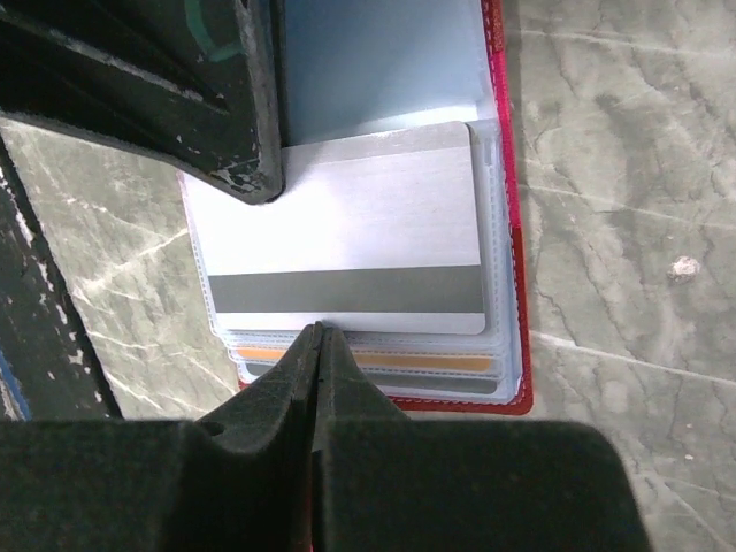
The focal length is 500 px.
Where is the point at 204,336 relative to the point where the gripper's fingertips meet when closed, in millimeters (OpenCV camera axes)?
(-50, 5, 42)

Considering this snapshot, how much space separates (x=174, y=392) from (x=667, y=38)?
20.4cm

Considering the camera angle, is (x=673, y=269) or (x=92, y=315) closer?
(x=673, y=269)

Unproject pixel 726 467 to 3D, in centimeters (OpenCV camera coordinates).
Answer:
(9.7, 5.2, 14.0)

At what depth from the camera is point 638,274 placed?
12.9cm

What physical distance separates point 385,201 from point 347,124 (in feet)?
0.074

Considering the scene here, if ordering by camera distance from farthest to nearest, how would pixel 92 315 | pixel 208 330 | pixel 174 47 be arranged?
pixel 92 315
pixel 208 330
pixel 174 47

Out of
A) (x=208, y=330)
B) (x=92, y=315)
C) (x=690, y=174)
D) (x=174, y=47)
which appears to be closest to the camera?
(x=174, y=47)

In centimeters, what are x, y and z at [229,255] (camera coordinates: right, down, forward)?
(-4.3, -0.6, 15.1)

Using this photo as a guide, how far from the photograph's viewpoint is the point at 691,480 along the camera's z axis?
0.475 feet

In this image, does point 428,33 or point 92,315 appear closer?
point 428,33

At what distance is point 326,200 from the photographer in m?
0.136

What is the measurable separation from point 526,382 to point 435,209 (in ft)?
0.194

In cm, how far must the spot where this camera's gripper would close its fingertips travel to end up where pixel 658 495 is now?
10.9

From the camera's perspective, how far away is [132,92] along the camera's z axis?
103mm

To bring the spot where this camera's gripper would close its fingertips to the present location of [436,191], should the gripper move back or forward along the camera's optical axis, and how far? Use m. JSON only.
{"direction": "back", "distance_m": 0.021}

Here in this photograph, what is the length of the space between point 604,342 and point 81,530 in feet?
0.449

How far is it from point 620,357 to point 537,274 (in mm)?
32

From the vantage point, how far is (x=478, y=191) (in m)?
0.126

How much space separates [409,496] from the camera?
3.0 cm

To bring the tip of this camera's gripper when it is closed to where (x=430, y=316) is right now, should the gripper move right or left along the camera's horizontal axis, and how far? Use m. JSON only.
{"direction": "right", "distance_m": 0.031}

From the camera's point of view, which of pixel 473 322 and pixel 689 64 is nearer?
pixel 689 64

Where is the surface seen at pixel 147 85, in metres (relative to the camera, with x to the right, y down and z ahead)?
(-0.046, -0.040, 0.101)

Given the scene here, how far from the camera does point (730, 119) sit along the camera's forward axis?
11.1 cm

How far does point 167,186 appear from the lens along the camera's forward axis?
17.0 centimetres

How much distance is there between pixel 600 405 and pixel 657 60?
91mm

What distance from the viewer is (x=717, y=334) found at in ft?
0.421
